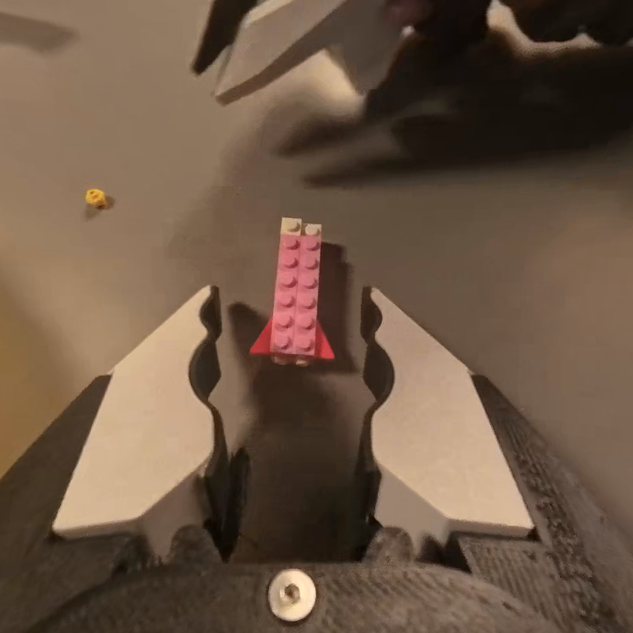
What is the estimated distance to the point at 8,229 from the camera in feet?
0.543

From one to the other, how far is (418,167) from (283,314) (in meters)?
0.104

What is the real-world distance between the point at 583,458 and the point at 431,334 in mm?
69

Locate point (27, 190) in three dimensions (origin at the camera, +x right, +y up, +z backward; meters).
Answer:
(-0.133, 0.057, -0.173)

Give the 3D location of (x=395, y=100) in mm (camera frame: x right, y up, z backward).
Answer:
(39, 108, -203)

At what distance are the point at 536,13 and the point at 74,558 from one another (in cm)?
24.9

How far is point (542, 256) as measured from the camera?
6.87 inches

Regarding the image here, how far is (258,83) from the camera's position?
14.1 cm

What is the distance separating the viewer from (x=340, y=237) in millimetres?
173

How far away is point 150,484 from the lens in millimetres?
65

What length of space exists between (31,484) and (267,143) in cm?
17.0

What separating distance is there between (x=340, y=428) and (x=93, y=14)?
0.258m

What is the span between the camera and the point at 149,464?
2.71 inches

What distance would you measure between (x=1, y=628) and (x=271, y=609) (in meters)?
0.035

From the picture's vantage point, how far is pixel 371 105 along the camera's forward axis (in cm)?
20.1

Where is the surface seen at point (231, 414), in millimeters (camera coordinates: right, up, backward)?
(-33, -37, -143)

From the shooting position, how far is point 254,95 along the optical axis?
0.200 meters

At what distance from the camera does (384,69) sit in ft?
0.557
